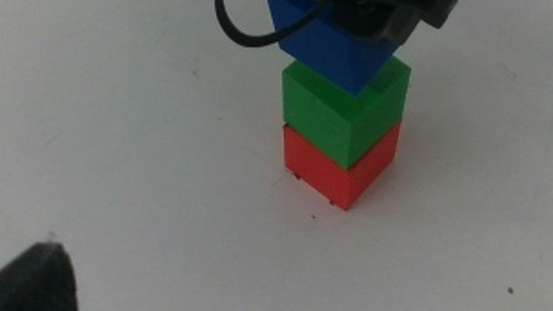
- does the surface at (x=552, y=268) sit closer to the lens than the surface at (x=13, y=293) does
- no
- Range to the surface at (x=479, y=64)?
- around 55.8 cm
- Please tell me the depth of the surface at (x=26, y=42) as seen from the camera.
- around 57.2 cm
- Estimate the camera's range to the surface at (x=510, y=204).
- around 51.1 cm
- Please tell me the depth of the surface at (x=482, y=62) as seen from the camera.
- around 55.9 cm
